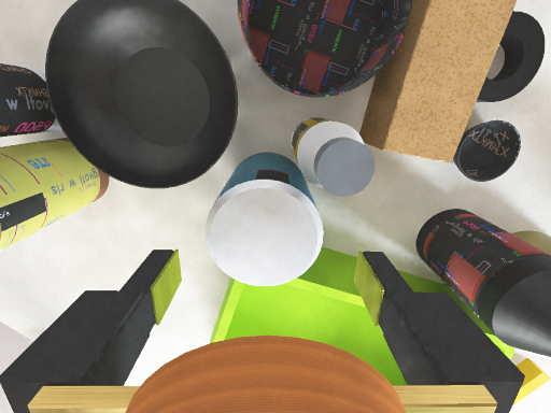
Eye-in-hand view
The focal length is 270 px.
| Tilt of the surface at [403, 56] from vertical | 0° |
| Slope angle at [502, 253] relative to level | 90° |
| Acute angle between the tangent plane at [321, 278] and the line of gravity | 0° |
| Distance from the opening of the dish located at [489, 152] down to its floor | 1.6 cm |
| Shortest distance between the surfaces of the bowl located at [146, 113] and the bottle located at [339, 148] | 4.7 cm |
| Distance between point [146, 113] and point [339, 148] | 18.4 cm |
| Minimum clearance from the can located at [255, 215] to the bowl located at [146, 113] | 1.6 cm |
